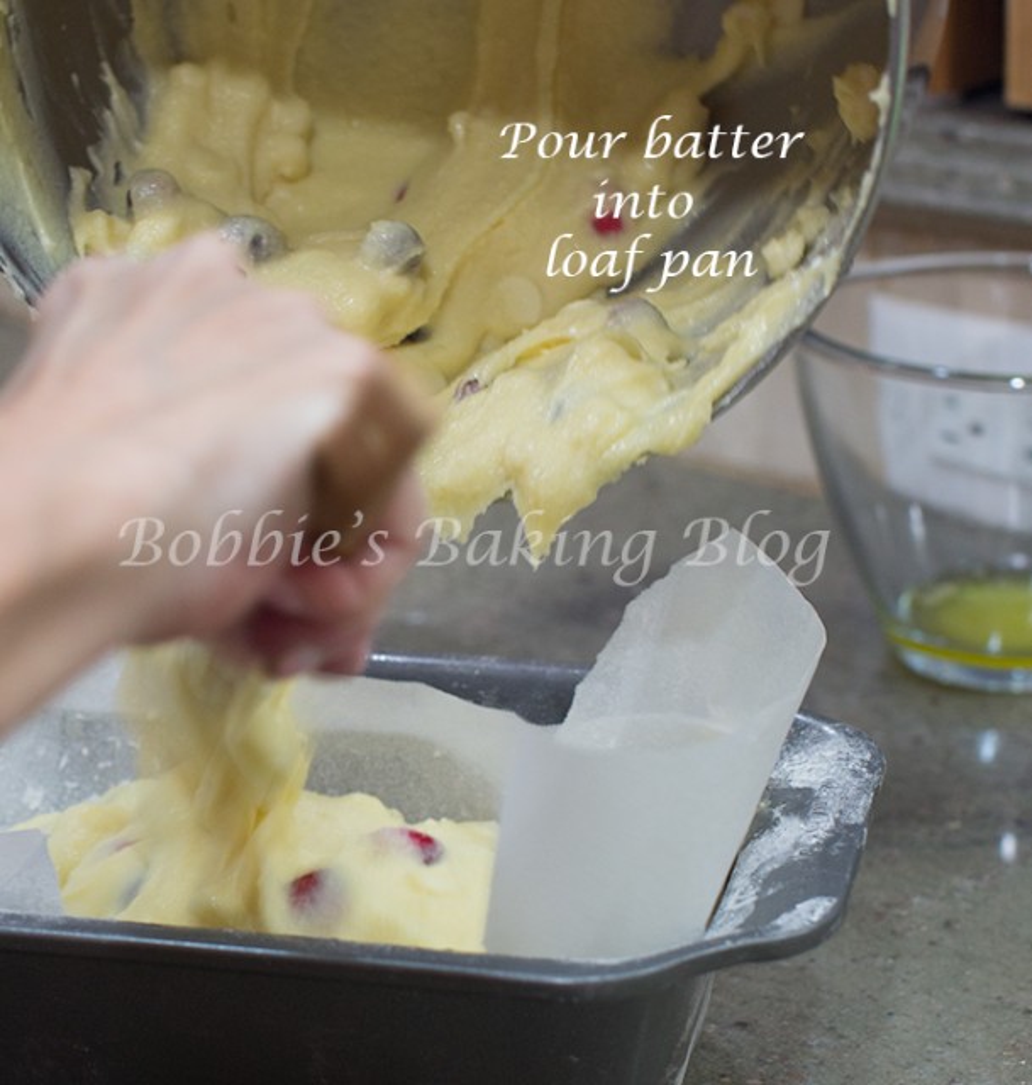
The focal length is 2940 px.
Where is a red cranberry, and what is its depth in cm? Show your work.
Pixel: (416, 843)
Edge pixels: (380, 829), (443, 855)
Size in pixels = √((443 - 380)² + (855 - 829)²) = 68 px
Physical size ≈ 1.9 cm
Depth = focal length × physical size / size in pixels = 2940 × 1.9 / 68 = 82.1 cm
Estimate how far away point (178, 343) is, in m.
0.58
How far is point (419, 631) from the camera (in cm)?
108.5
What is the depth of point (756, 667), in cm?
77.2
